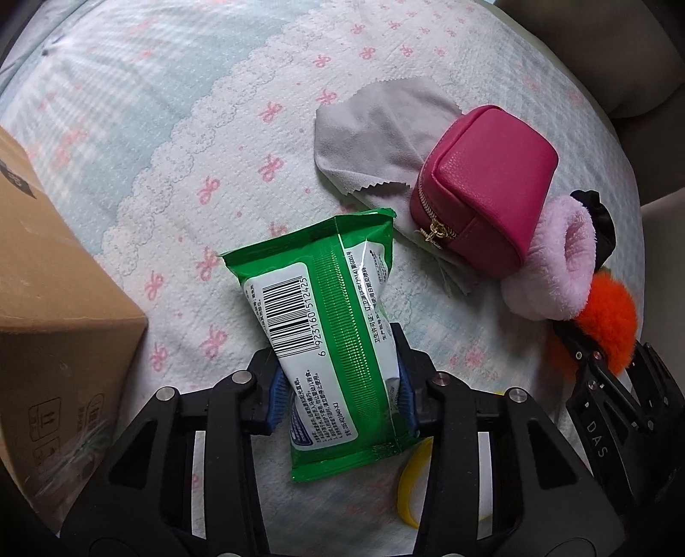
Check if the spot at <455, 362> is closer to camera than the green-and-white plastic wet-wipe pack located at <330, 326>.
no
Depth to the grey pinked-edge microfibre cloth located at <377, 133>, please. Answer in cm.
14.0cm
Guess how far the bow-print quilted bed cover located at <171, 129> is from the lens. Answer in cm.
12.8cm
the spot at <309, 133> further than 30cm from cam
no
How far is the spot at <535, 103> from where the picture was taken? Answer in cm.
18.2cm
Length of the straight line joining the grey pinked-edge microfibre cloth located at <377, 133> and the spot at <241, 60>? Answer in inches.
4.7in
